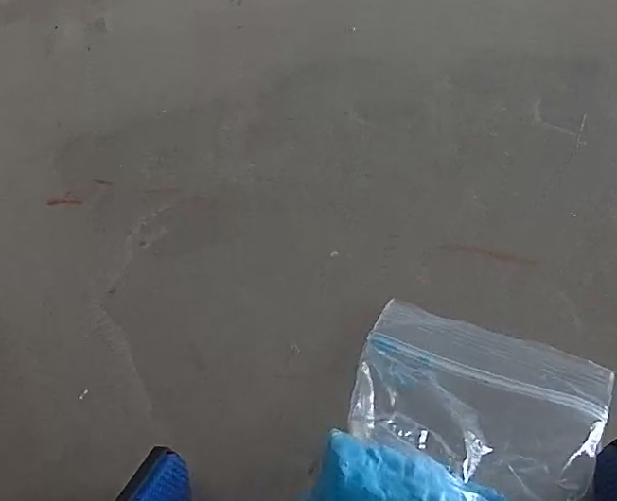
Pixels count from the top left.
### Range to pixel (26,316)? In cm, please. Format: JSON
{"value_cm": 16.7}

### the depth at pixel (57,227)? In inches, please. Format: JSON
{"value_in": 7.6}

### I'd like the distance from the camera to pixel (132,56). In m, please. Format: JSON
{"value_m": 0.273}

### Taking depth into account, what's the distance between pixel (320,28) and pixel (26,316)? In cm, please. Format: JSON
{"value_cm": 18.4}

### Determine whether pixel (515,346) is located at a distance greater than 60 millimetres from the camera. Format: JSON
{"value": true}

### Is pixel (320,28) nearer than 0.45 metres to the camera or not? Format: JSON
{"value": true}

